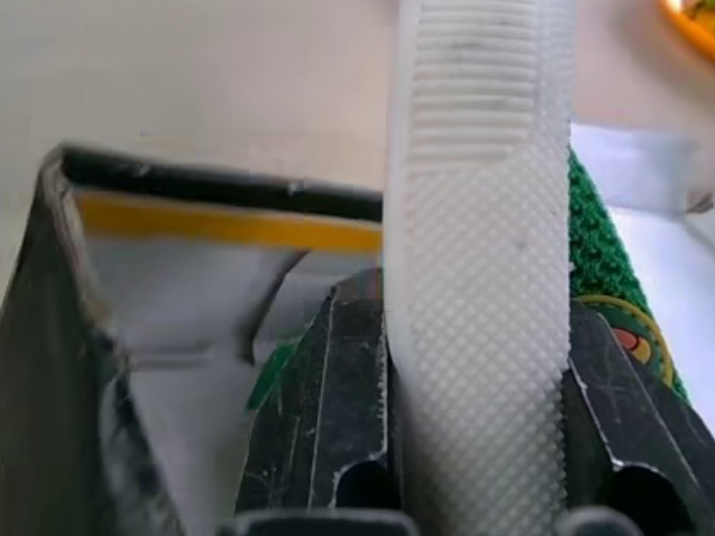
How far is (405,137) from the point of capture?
0.072 m

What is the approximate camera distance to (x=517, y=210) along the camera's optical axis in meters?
0.070

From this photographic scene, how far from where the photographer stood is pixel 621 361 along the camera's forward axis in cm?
6.8

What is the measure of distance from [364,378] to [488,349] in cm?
1.3

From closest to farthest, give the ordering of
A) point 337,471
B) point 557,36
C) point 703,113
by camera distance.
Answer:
point 337,471 → point 557,36 → point 703,113

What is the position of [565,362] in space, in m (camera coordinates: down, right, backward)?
(0.010, 0.021, -0.067)

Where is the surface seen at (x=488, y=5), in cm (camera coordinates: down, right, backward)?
(-3.0, 1.5, -7.7)

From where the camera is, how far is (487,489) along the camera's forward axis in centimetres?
6.7

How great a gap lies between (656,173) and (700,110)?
0.072 metres

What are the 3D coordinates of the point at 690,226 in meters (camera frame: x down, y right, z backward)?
(-0.020, 0.158, -0.309)

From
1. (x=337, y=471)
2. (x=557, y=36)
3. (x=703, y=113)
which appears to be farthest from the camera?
(x=703, y=113)

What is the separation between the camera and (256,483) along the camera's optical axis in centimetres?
5.9

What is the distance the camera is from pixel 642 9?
0.443 meters

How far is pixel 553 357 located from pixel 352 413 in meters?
0.022

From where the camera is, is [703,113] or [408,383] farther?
[703,113]

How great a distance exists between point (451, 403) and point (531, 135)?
0.100ft

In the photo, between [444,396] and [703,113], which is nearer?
[444,396]

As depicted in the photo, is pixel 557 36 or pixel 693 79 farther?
pixel 693 79

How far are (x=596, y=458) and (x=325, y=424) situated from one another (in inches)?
0.98

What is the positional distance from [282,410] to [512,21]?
0.051 meters

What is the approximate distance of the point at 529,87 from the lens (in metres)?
0.075

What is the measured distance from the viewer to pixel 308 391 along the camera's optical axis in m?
0.065

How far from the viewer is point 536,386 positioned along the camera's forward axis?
0.219ft
